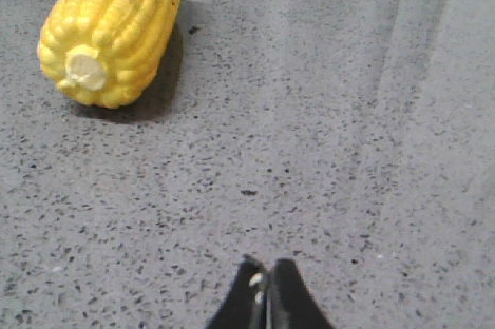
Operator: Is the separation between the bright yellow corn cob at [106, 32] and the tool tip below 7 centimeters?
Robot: no
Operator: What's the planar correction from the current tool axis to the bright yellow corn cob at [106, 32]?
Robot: left 6.5 centimeters, up 4.4 centimeters
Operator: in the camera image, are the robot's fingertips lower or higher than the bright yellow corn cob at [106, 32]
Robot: lower
